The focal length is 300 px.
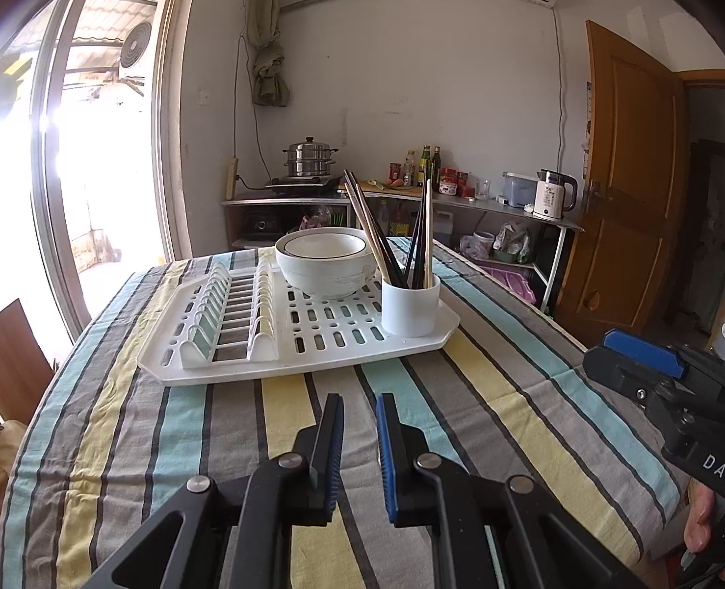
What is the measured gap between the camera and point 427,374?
0.995ft

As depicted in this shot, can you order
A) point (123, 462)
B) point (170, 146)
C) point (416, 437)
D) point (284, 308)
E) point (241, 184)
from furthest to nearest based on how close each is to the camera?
point (241, 184), point (170, 146), point (284, 308), point (123, 462), point (416, 437)

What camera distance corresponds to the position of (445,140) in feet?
5.089

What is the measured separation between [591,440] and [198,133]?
66.42 inches

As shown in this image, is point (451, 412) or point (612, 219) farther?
point (612, 219)

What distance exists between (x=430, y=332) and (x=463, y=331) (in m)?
0.061

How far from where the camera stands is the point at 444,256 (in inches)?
25.24

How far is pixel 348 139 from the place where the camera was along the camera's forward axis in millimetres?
1675

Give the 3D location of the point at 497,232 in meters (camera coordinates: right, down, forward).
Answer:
(0.822, -0.396, 1.693)

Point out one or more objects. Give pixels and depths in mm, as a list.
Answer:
- white bowl (323,262): 369 mm
- white drying rack (317,340): 343 mm
- white cup (411,307): 327 mm
- striped tablecloth (488,398): 271 mm

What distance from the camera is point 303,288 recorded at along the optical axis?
16.01 inches

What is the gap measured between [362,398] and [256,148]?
180.9cm

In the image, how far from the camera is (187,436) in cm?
21.0

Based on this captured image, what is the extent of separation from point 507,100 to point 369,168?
961mm

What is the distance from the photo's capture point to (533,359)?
328 mm

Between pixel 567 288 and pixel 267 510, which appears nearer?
pixel 267 510

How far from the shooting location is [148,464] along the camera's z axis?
17.5 cm

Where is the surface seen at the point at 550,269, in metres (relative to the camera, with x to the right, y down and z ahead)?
(1.005, -0.155, 1.394)
